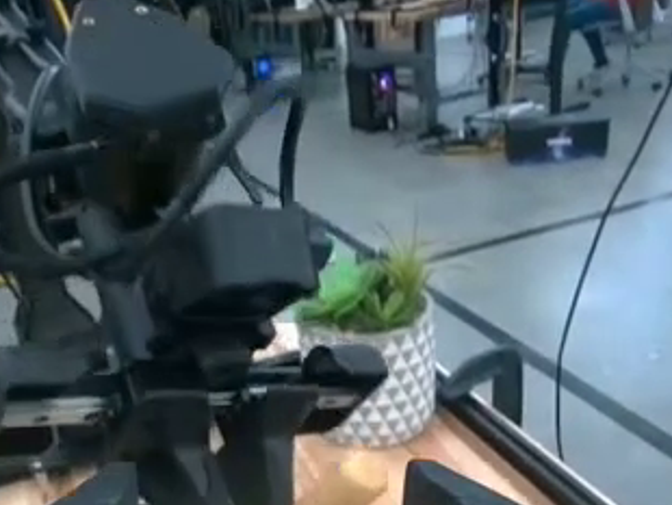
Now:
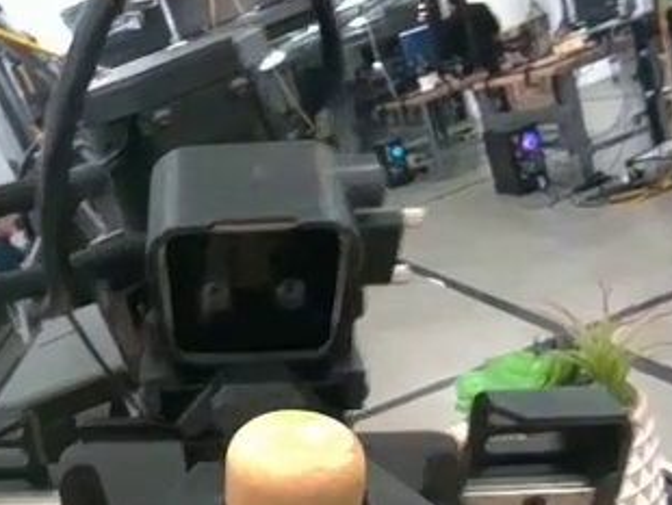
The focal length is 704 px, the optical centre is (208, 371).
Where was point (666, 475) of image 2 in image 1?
[436, 372]
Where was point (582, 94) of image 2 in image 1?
[438, 46]
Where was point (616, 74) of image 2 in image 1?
[470, 32]
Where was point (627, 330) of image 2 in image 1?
[438, 272]
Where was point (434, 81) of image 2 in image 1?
[308, 1]
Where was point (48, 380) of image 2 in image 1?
out of view
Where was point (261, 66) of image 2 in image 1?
moved
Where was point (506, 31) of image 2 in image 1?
out of view
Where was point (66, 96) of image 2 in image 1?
moved
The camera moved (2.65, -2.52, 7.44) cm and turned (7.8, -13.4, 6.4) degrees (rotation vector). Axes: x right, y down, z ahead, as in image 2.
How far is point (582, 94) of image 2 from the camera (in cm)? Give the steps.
Match in image 1: (438, 46)
Lens distortion: small
Without the rotation = (438, 46) rotated by (-7.8, 13.4, -6.4) degrees = (583, 96)
Disparity in y = 96 - 94 = 2 px, too small to triangulate
Depth ≈ 492.2 cm
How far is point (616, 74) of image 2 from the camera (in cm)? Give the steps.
Match in image 1: (470, 32)
Lens distortion: small
Without the rotation = (470, 32) rotated by (-7.8, 13.4, -6.4) degrees = (617, 75)
Disparity in x = 617 - 616 = 1 px, too small to triangulate
Depth ≈ 478.6 cm
